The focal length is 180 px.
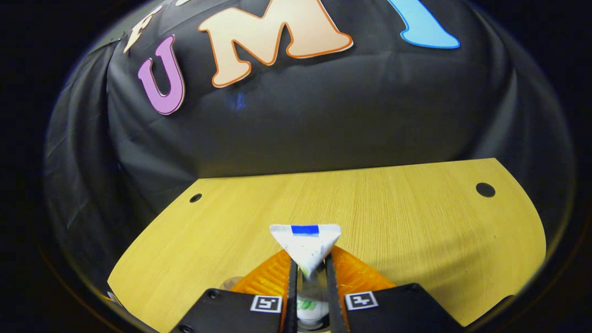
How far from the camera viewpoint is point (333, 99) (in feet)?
1.247

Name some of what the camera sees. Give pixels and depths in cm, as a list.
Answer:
- toothpaste (305, 245): 10.9 cm
- desktop (425, 218): 22.5 cm

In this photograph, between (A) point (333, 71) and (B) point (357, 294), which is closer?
(B) point (357, 294)

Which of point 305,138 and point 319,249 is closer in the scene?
point 319,249

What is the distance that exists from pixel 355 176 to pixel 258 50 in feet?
1.434

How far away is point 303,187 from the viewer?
1.397ft

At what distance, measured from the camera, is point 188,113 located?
489mm

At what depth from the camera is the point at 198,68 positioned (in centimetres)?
39.7

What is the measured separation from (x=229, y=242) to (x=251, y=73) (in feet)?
1.471

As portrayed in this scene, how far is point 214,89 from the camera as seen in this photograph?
1.408 feet

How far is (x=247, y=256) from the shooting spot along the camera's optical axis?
266mm

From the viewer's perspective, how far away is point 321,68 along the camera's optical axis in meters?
0.348

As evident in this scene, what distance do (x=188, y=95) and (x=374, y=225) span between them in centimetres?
63.2

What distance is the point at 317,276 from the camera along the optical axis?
0.097 metres

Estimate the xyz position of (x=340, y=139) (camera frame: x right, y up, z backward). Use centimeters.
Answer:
(11.1, 7.7, -42.7)

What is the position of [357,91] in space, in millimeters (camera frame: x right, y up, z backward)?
(137, 197, -355)

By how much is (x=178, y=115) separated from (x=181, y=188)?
378 mm

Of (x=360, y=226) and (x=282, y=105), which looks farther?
(x=282, y=105)
